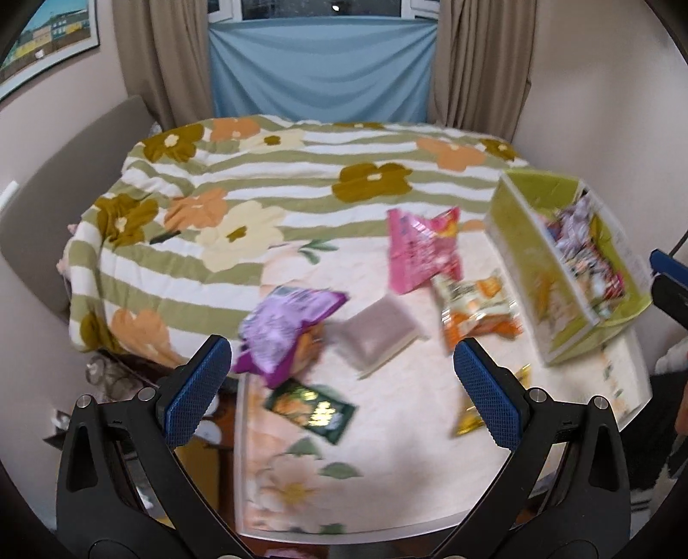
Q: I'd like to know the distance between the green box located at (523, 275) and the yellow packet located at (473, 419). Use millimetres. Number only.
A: 241
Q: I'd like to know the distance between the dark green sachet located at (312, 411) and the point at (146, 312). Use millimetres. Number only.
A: 605
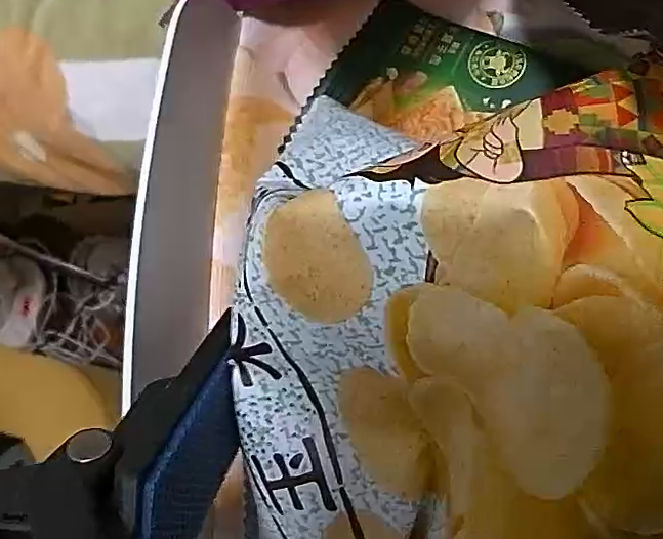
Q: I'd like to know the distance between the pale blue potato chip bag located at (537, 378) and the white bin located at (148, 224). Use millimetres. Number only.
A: 83
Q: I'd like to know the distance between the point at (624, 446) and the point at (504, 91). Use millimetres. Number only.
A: 83
